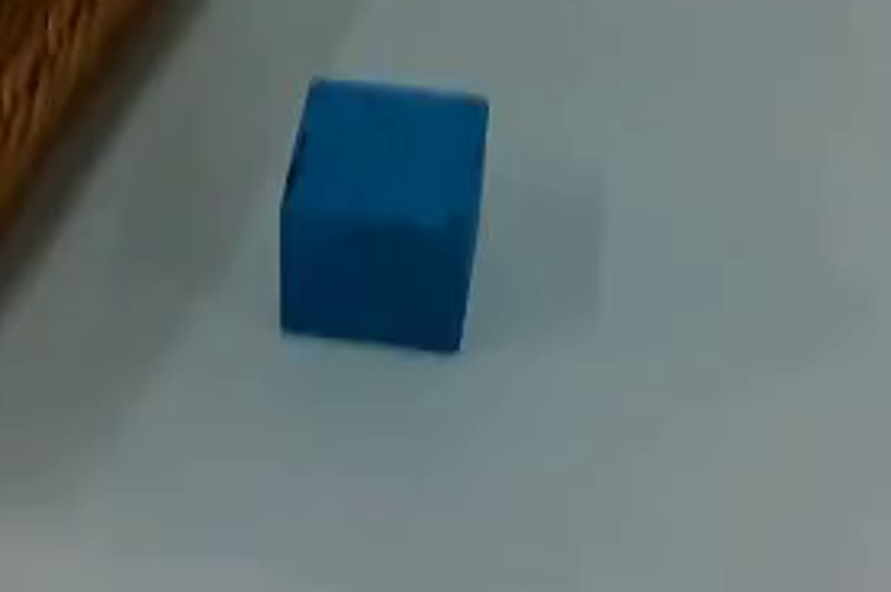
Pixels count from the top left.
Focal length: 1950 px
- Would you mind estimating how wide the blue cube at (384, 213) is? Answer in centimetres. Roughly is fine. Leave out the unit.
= 5
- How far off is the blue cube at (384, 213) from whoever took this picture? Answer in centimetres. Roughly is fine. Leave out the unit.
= 49
